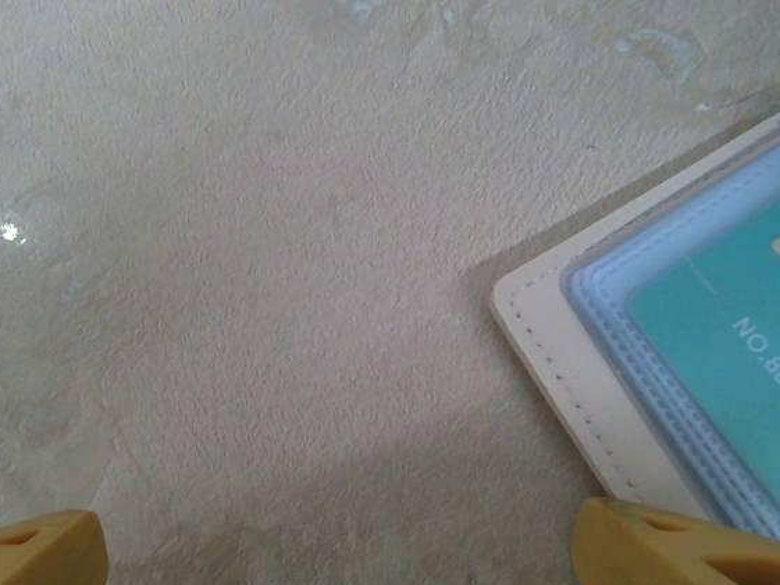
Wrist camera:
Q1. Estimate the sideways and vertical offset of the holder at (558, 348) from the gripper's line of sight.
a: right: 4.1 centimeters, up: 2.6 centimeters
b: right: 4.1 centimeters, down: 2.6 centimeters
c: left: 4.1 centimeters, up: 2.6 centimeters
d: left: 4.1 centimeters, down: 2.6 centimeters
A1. a

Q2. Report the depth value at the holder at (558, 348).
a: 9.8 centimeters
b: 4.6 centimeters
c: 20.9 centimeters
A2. a

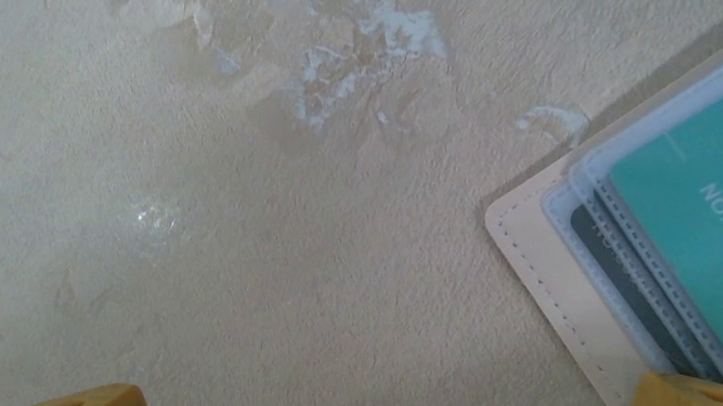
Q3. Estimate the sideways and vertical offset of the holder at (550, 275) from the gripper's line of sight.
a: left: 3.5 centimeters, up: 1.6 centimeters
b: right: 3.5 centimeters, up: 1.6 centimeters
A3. b

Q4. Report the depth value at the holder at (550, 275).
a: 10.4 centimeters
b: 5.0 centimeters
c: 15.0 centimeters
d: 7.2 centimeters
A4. a

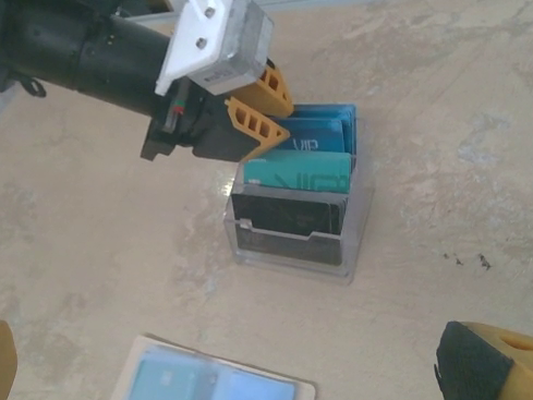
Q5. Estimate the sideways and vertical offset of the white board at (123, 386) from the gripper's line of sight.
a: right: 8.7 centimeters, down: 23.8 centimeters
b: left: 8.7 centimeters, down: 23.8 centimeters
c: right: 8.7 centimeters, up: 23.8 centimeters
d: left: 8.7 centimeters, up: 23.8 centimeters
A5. b

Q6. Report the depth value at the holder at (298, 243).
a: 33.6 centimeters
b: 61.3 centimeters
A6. a

